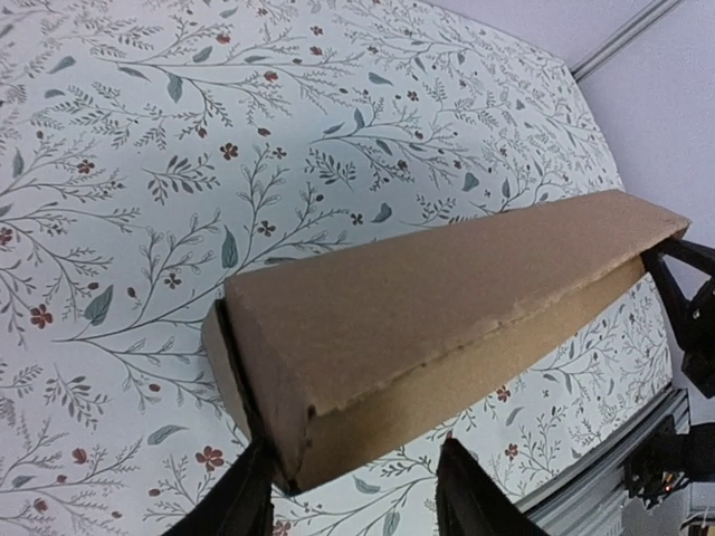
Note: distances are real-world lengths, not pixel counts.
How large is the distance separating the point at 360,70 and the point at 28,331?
41.8 centimetres

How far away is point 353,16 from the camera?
0.437 meters

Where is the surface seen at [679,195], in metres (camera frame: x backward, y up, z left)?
(-0.548, 0.130, -0.635)

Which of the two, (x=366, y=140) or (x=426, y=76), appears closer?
(x=366, y=140)

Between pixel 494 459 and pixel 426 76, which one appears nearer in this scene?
pixel 494 459

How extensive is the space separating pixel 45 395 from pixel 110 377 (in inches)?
2.18

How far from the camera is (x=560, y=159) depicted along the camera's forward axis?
52.4 centimetres

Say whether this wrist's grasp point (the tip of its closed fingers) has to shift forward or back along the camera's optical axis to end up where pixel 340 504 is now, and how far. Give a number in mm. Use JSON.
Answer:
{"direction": "forward", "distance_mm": 166}

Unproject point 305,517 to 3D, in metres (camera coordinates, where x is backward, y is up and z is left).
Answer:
(-0.245, -0.194, 0.037)

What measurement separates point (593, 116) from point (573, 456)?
72.2cm

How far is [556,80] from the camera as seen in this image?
0.625 meters

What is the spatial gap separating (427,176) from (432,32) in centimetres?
27.9

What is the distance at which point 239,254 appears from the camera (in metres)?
0.290

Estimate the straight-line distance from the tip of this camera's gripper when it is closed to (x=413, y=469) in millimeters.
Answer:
239

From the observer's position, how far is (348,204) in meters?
0.342

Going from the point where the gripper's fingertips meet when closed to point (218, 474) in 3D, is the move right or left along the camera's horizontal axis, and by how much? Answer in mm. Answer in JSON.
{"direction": "left", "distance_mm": 98}

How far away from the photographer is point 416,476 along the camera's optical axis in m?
0.289

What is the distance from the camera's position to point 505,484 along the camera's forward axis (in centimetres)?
32.0

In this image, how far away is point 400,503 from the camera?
0.276m

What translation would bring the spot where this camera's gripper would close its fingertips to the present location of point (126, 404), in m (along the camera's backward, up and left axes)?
(-0.131, -0.047, 0.160)

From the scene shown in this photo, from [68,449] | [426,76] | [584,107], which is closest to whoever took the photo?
[68,449]

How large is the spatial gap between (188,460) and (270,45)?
1.330 ft

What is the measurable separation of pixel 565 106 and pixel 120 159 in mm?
709

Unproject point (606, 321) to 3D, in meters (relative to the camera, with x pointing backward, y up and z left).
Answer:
(-0.458, -0.083, -0.359)

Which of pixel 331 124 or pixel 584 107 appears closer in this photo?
pixel 331 124

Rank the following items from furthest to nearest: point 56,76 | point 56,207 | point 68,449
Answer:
point 56,76
point 56,207
point 68,449

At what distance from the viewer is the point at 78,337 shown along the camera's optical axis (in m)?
0.222
